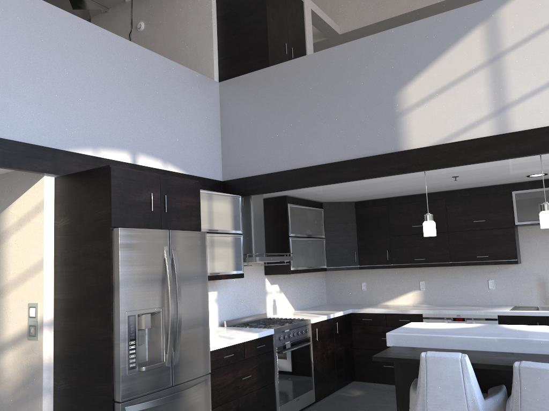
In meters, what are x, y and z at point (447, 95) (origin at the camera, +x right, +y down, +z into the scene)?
(1.41, -0.96, 3.86)

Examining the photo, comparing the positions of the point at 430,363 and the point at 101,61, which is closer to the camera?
the point at 430,363

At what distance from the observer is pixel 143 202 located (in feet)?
10.9

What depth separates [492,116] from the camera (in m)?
3.67

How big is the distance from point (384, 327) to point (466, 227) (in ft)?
5.05

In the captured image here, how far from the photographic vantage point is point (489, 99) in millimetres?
3693

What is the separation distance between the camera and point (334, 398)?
204 inches

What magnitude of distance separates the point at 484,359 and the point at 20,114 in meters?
3.40

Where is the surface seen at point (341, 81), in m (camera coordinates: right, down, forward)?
(0.62, -1.22, 4.40)

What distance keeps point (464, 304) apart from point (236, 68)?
392cm

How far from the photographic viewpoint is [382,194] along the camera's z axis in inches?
230

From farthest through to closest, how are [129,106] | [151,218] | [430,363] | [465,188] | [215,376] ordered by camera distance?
[465,188], [129,106], [215,376], [151,218], [430,363]

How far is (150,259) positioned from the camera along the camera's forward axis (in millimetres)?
3231

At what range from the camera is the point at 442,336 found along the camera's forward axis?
10.5 feet

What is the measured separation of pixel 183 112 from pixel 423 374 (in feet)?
10.6

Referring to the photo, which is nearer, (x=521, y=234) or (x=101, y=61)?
(x=101, y=61)

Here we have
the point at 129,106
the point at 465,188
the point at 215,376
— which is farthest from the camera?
the point at 465,188

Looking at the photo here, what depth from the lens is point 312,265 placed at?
19.3 ft

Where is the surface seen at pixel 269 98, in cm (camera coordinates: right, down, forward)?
(-5, -116, 482)

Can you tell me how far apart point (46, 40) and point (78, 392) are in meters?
2.51

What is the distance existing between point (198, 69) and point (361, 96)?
2.03 m

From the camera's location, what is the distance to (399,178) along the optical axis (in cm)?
474

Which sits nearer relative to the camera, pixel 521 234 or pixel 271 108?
pixel 271 108
